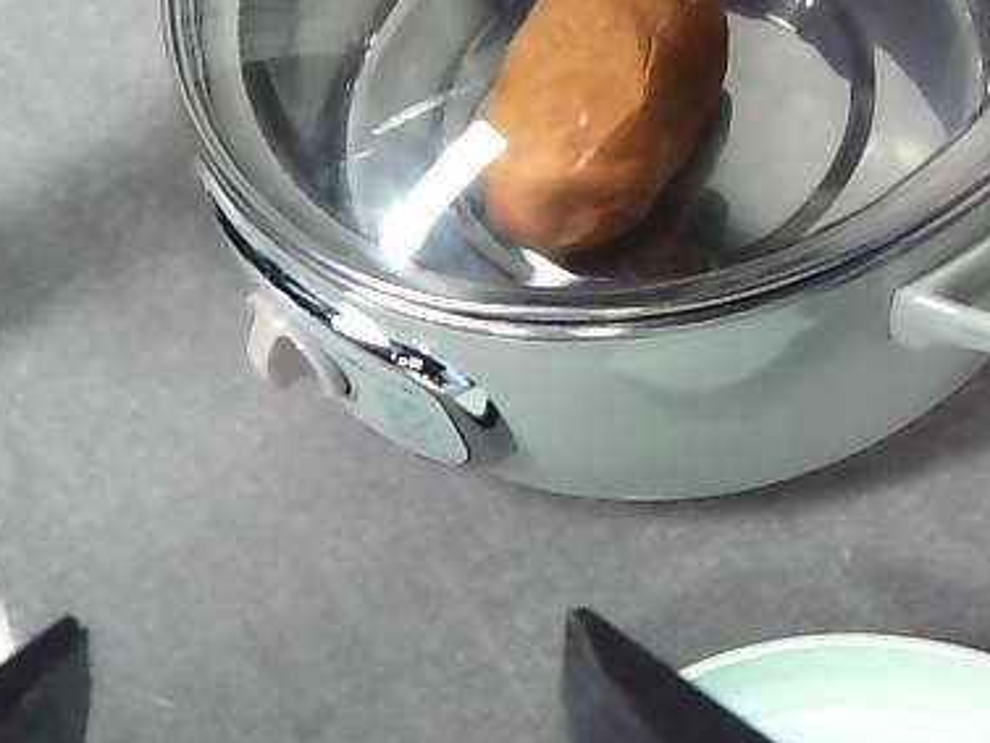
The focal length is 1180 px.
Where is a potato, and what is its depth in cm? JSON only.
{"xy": [610, 77], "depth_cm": 31.7}
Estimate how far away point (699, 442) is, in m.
0.300
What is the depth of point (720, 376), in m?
0.269
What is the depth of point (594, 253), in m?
0.346
